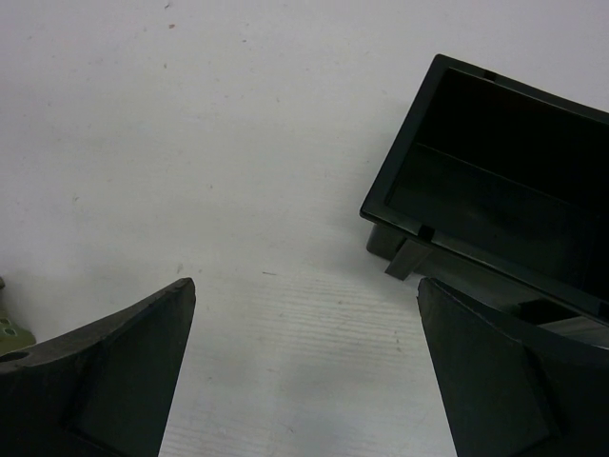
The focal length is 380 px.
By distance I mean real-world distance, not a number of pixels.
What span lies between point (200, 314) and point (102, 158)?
15.0cm

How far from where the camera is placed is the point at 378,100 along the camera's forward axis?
0.30 metres

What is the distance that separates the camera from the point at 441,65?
0.22 m

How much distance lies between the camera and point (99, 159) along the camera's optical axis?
28.8cm

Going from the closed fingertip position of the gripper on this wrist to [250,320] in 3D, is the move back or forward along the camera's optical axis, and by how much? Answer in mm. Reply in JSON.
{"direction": "forward", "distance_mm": 92}

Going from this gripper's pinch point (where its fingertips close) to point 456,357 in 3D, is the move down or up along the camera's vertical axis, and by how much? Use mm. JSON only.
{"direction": "down", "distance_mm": 19}

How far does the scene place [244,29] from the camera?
0.33 metres

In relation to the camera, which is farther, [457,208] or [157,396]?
[457,208]

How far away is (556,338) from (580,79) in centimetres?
30.8

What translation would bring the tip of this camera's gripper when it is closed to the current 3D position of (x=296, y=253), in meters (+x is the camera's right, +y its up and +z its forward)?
(-0.009, 0.005, 0.107)

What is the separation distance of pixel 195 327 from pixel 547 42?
363mm

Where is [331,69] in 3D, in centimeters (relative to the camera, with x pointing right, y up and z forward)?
(1.6, 13.8, 31.3)

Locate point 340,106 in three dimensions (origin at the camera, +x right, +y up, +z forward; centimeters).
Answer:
(2.2, 10.3, 29.9)

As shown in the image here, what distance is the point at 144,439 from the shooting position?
102 millimetres

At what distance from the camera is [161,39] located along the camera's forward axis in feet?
1.09

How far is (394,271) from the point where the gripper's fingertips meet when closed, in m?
0.10

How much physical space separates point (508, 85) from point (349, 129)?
11.4 centimetres

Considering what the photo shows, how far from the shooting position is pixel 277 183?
276 mm

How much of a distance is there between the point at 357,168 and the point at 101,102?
22.0cm

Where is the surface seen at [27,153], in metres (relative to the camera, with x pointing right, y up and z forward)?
(-0.226, 0.064, 0.293)

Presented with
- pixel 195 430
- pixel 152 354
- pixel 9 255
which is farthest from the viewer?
pixel 9 255

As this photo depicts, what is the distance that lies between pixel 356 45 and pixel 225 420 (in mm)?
305

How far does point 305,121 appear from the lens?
0.29 meters

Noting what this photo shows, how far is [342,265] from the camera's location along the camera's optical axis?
0.25 metres

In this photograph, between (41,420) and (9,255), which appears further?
(9,255)

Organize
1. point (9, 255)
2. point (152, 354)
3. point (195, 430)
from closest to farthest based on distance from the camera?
point (152, 354) < point (195, 430) < point (9, 255)

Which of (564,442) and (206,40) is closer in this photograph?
(564,442)
